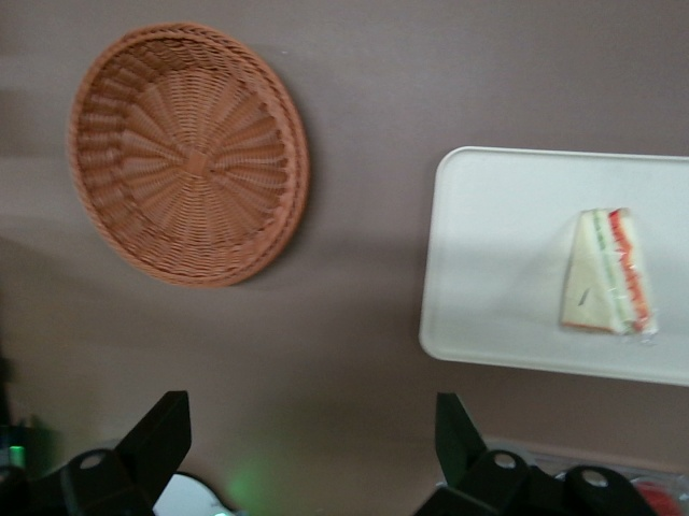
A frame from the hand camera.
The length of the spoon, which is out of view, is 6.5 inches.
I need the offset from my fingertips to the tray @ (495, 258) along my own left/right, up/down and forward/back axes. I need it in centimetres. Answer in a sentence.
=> Seen from the gripper's frame, the fingertips reach the tray @ (495, 258) by moving 19.2 cm to the right, 0.2 cm up and 34.2 cm forward.
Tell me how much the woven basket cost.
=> Can't tell from the photo
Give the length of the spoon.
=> 6.5 inches
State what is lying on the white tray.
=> A wrapped sandwich
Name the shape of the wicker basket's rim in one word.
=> Round
